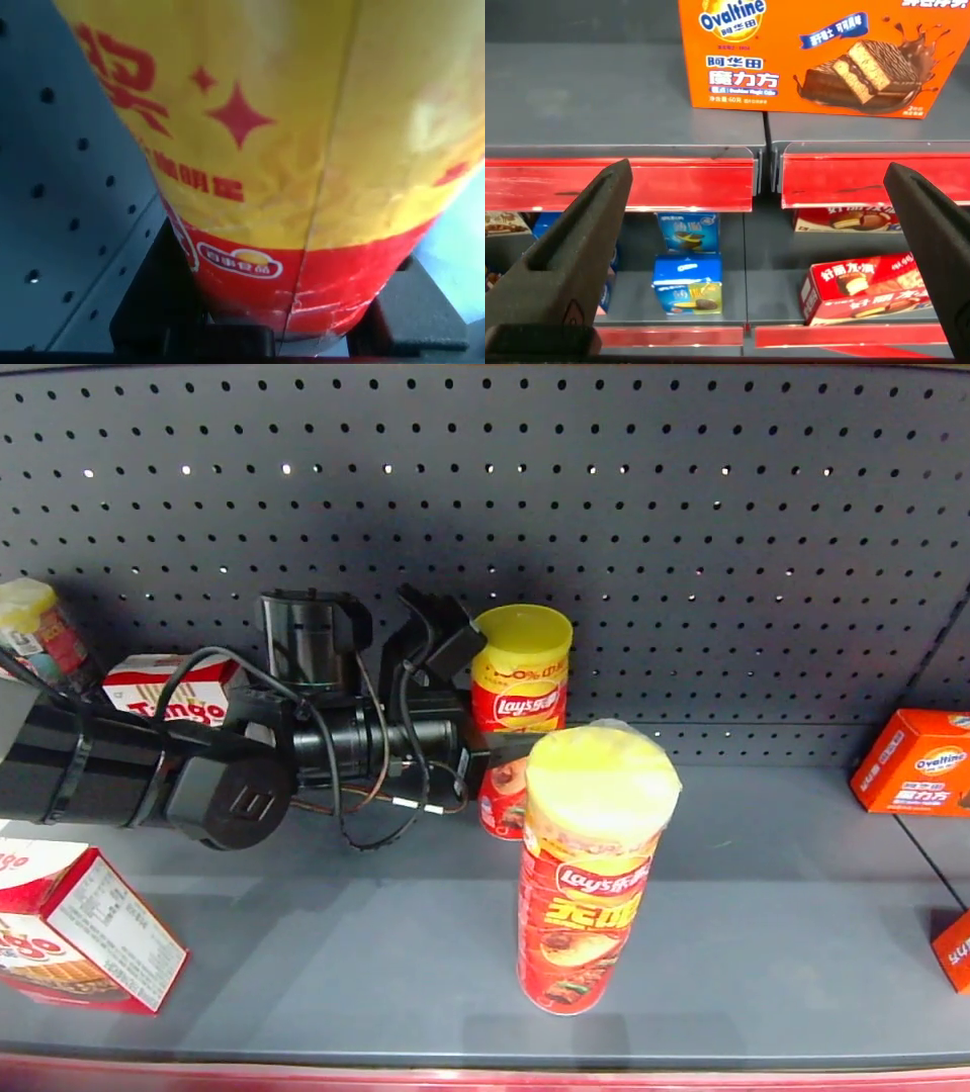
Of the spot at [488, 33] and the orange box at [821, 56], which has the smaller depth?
The orange box at [821, 56].
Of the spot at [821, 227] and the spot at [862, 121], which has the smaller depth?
The spot at [862, 121].
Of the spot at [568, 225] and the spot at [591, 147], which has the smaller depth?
The spot at [568, 225].
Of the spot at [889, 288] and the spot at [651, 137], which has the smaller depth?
The spot at [651, 137].
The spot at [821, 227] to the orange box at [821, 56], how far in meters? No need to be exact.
0.44 m.
